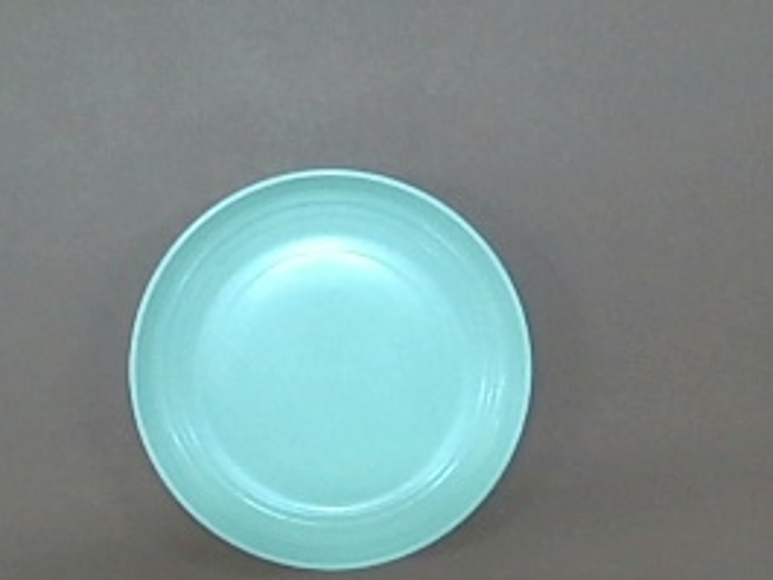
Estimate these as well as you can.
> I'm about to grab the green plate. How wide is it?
19.8 centimetres.
